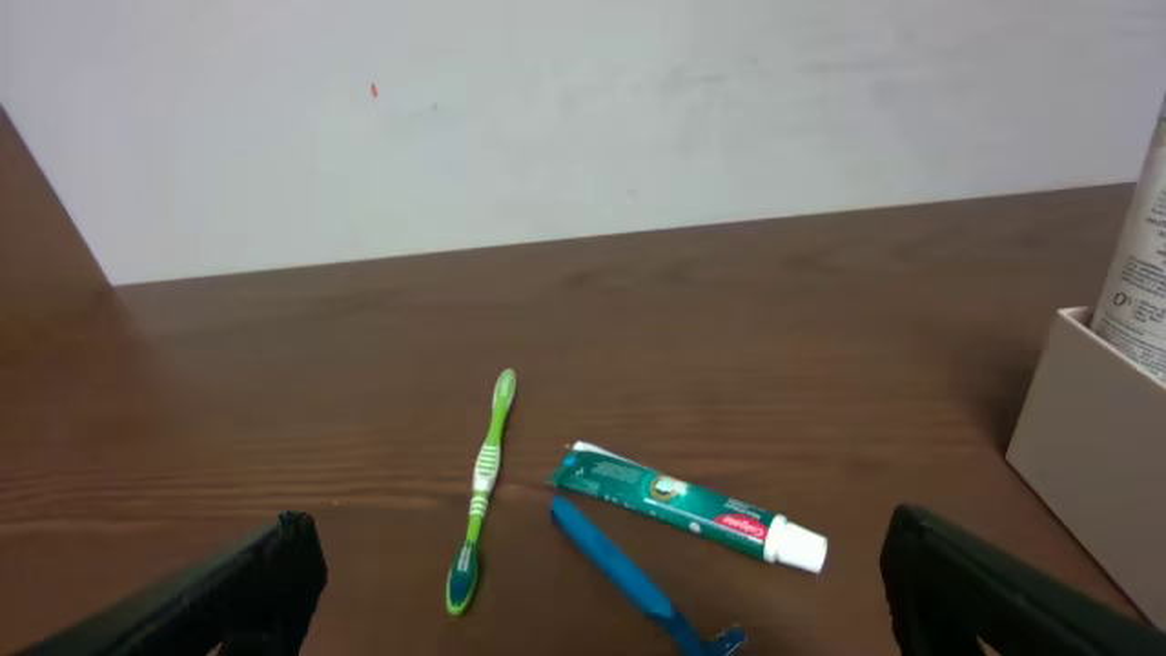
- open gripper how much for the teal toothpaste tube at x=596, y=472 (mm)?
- I'd say 22mm.
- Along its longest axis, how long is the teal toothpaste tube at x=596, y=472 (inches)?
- It's 5.5in long.
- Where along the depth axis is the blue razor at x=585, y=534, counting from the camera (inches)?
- Around 11.1in.
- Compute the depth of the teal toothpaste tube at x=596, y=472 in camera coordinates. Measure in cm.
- I'd say 31.6cm.
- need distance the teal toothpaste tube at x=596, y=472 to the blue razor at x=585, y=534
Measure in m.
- ~0.041m
